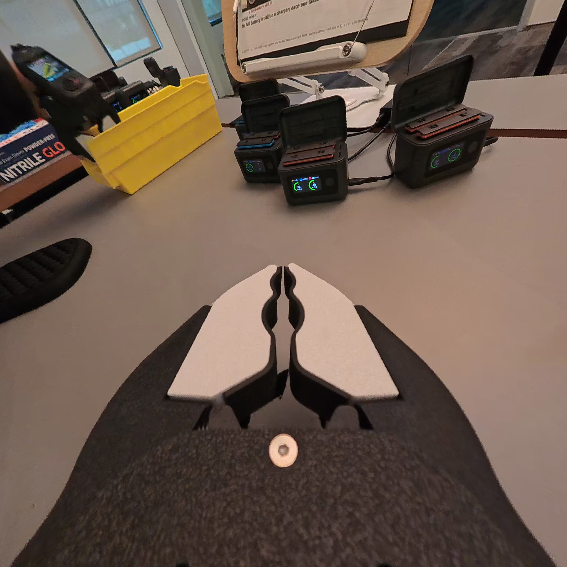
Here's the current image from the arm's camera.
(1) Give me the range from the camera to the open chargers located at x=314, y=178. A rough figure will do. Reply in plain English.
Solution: The distance from the camera to the open chargers located at x=314, y=178 comes out to 27 cm.
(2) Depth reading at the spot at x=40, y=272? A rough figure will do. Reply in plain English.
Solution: The distance from the camera to the spot at x=40, y=272 comes out to 34 cm.
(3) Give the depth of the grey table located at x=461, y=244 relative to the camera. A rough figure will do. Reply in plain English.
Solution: The camera sees the grey table located at x=461, y=244 at a depth of 21 cm.
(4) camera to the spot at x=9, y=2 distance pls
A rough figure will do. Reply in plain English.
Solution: Measured from the camera, the spot at x=9, y=2 is 232 cm away.
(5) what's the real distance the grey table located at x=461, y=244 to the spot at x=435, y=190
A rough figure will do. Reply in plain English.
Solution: Taking depth into account, the grey table located at x=461, y=244 and the spot at x=435, y=190 are 8 cm apart.
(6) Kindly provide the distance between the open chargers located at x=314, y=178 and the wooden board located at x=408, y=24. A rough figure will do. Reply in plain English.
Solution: Between the open chargers located at x=314, y=178 and the wooden board located at x=408, y=24, the distance is 19 cm.
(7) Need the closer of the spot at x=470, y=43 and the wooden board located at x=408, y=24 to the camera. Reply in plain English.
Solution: Measured from the camera, the closer of the spot at x=470, y=43 and the wooden board located at x=408, y=24 is the wooden board located at x=408, y=24.
